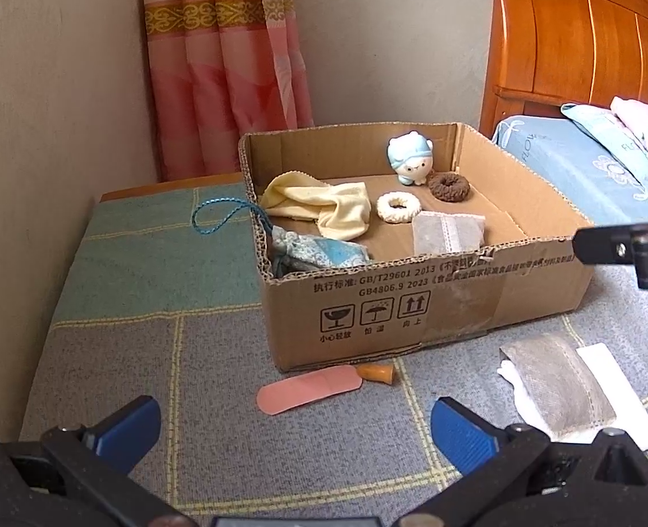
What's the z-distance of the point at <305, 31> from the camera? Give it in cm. About 110.0 centimeters from the camera.
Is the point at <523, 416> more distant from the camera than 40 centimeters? No
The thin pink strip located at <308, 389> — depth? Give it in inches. Maybe 10.1 inches.
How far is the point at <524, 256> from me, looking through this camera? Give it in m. Its depth is about 0.255 meters.
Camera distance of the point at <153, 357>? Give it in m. 0.276 meters, roughly.
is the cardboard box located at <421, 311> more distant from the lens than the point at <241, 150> No
